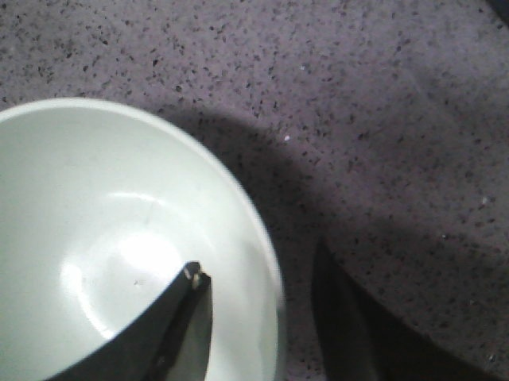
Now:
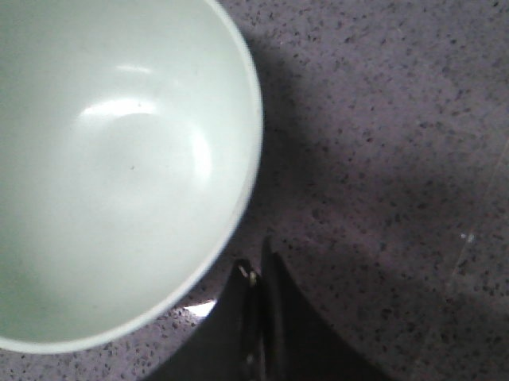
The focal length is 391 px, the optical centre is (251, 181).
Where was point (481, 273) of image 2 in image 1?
out of view
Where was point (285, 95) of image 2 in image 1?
[295, 199]
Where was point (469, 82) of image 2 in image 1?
[494, 188]
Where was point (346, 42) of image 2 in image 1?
[359, 138]
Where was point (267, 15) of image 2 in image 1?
[271, 104]
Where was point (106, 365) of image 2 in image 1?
out of view
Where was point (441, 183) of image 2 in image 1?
[464, 301]
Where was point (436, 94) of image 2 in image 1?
[458, 202]
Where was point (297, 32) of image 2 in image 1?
[304, 126]
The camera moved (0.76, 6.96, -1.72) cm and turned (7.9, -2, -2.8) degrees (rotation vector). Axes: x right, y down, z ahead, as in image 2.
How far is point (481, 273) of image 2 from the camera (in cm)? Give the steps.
Same point in image 1: out of view, so can't triangulate
Depth by eye ≈ 14.9 cm
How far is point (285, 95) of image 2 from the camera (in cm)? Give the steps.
Same point in image 1: (295, 199)
Lens distortion: small
Corrected for the turn = (295, 199) rotated by (-7.9, 2, 2.8) degrees = (307, 256)
Disparity in y = 256 − 95 = 161 px
Pixels from centre = 256 − 181 = 75 px
Depth = (focal length × move down − pixels from centre × move ahead) / disparity = (391 × 6.96 − 75 × (-1.72)) / 161 = (2721.36 − (-129)) / 161 = 2850.36 / 161 = 17.7 cm
